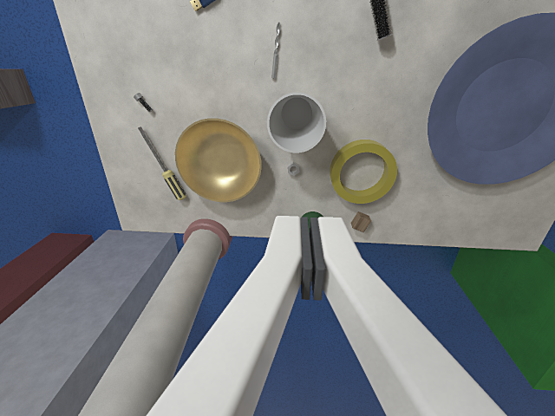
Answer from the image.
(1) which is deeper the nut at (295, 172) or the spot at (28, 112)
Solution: The spot at (28, 112)
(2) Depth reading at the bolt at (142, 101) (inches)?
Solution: 16.9 inches
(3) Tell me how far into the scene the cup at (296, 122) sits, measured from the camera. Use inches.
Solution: 17.0 inches
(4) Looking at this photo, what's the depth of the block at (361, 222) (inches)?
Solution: 19.2 inches
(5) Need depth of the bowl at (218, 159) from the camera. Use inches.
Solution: 18.5 inches
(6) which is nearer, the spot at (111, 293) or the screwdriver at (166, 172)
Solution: The screwdriver at (166, 172)
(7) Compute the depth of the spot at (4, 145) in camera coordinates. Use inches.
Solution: 59.2 inches
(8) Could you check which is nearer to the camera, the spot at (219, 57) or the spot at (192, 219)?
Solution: The spot at (219, 57)
